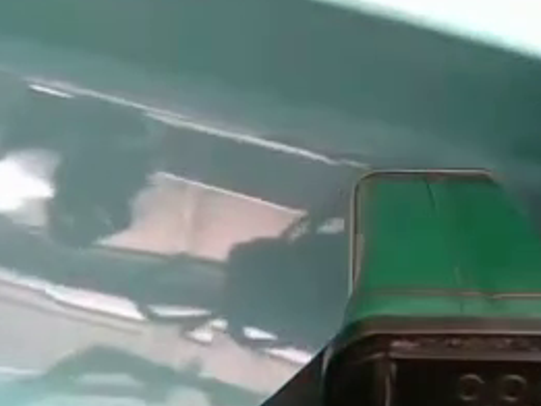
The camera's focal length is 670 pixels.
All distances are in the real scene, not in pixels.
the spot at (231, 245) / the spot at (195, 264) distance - 0.4 in
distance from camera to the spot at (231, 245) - 7.4 in
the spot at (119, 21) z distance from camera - 7.1 in
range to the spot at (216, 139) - 7.4 in
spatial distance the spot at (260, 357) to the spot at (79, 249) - 2.3 in
